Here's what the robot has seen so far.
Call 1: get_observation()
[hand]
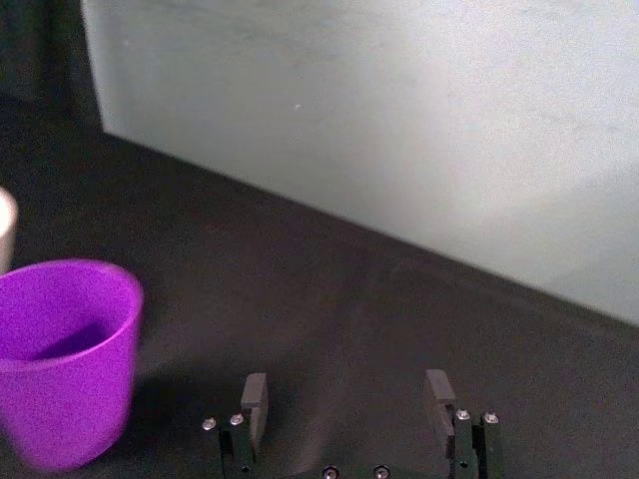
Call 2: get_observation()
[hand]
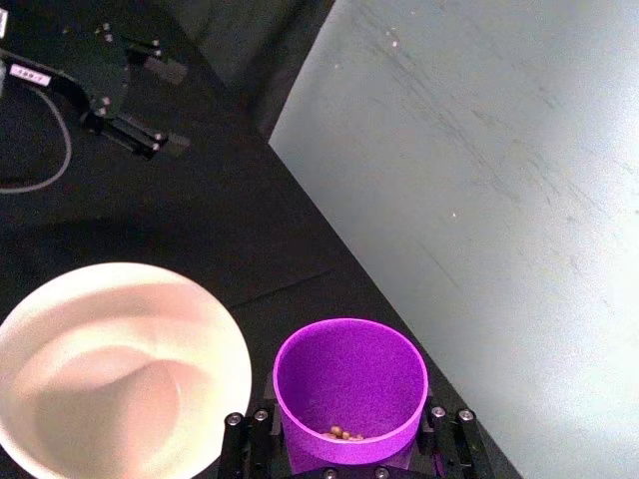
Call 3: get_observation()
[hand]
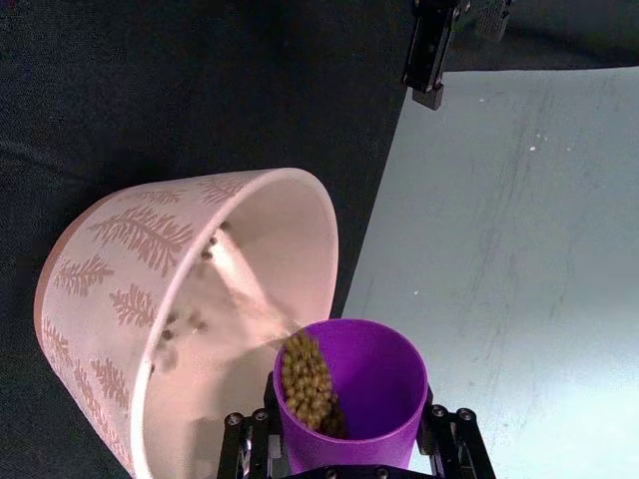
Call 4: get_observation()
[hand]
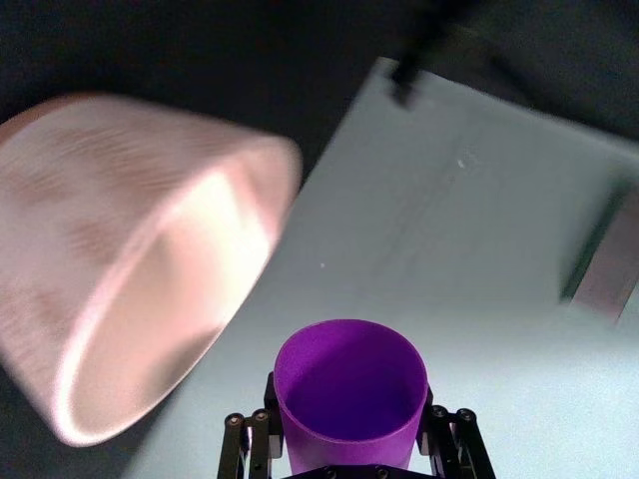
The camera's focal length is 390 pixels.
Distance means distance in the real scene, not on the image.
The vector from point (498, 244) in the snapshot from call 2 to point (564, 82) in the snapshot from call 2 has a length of 27.6 cm.
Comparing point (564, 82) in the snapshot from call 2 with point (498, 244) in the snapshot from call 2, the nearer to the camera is point (564, 82) in the snapshot from call 2.
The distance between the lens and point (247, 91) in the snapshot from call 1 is 76.8 cm.
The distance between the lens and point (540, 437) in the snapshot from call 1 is 27.0 cm.
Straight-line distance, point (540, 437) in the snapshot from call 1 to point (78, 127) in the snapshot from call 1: 63.7 cm.
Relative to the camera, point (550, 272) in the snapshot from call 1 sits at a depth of 70.7 cm.
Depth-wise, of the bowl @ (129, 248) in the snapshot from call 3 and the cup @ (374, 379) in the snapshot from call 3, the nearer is the bowl.
